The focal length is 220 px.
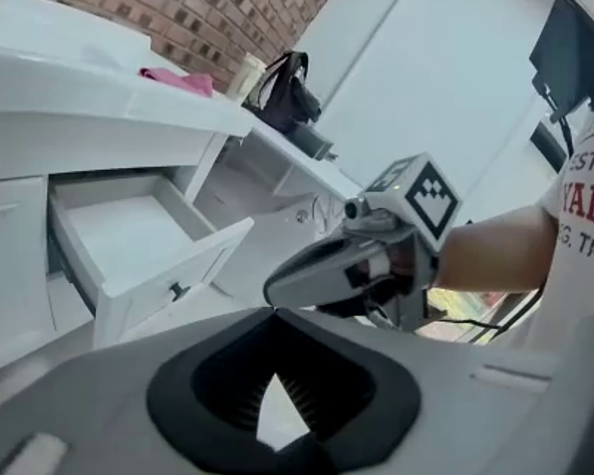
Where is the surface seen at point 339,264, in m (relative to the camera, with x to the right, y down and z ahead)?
(0.033, 0.021, 0.176)

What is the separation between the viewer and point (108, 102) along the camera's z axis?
17.0 cm

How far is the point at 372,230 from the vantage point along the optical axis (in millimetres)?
201

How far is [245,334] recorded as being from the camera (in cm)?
8.5

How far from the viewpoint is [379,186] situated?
0.213 meters

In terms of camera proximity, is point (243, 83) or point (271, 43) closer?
point (243, 83)

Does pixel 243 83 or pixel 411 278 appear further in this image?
pixel 243 83

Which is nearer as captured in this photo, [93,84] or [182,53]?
[93,84]

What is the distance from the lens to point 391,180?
20.0 centimetres

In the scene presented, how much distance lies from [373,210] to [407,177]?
0.154 ft

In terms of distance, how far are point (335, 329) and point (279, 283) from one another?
9.2 cm

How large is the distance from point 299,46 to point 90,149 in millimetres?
1795

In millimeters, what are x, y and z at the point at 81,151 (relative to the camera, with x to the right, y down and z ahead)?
(-284, -103, 201)

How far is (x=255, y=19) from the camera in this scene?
0.914m

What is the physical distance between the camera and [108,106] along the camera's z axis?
17.5 cm

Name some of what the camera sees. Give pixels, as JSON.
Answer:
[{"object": "point", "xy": [273, 309]}]

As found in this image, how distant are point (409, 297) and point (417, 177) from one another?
108mm

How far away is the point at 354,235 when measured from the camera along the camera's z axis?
0.212m
